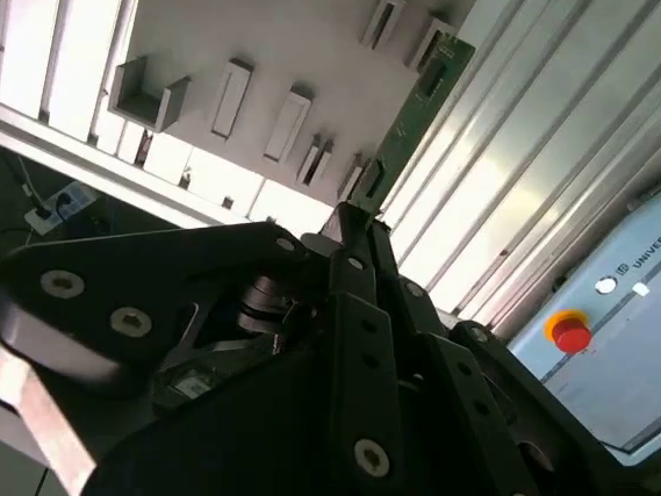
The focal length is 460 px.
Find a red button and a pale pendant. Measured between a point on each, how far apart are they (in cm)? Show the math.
Red button: at (569, 330), depth ~ 38.0 cm
Pale pendant: at (630, 336), depth ~ 40.9 cm
Offset in the image plane ~ 7.1 cm
Depth offset = 40.9 - 38.0 = 2.9 cm
Total distance = sqrt(offset in the image plane**2 + depth offset**2) = sqrt(7.1**2 + 2.9**2) = 7.7 cm
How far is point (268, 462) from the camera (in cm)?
6.3
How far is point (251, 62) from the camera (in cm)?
32.4
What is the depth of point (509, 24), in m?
0.314
